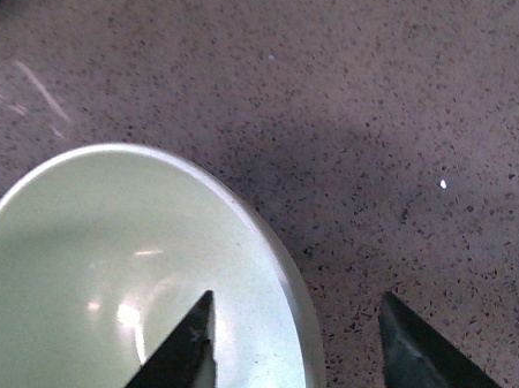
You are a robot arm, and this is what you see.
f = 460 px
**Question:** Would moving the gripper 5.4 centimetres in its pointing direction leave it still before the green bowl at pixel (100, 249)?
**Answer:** Yep.

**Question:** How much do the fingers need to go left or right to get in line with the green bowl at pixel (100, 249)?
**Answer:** Left 6.8 centimetres.

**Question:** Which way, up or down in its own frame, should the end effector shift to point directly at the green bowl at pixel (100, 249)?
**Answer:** Down.

